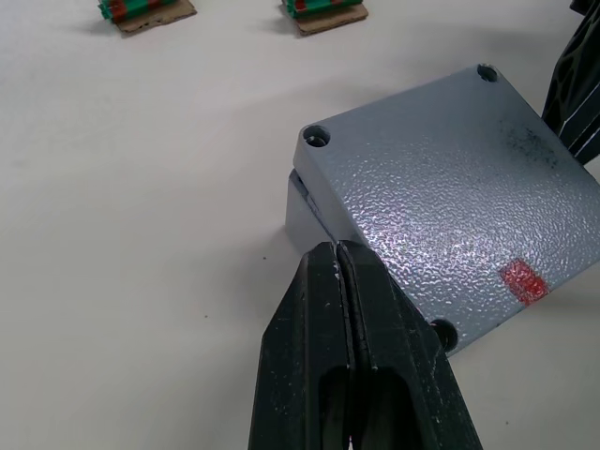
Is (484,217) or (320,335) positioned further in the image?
(484,217)

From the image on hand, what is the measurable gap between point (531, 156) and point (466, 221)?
34 mm

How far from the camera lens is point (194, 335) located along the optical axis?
0.433ft

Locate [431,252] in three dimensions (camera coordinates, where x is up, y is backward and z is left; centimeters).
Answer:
(-0.8, -9.4, -3.4)

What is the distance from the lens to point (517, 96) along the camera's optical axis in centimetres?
11.9

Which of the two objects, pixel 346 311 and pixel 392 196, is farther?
pixel 392 196

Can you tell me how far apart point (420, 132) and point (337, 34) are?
12.8cm

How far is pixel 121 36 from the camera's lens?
0.619ft

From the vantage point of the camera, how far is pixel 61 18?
7.44 inches

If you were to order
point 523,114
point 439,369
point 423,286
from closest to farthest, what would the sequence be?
point 439,369
point 423,286
point 523,114

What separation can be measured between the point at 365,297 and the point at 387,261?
0.025 m

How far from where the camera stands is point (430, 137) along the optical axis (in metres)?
0.108

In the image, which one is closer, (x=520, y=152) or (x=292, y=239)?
(x=520, y=152)

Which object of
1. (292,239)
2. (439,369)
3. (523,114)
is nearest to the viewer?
(439,369)

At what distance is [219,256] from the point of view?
0.145 m

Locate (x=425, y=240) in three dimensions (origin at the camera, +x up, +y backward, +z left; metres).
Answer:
(-0.005, -0.095, -0.033)

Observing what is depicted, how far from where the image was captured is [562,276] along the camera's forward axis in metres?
0.095

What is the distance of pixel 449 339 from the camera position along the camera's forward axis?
87 mm

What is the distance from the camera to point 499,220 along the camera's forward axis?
0.100m

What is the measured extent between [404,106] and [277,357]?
0.085 m

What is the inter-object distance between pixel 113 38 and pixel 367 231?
0.574ft

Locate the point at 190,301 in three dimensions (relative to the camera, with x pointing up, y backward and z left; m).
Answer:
(-0.029, -0.136, 0.040)

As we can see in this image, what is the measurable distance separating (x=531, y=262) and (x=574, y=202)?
2.5cm
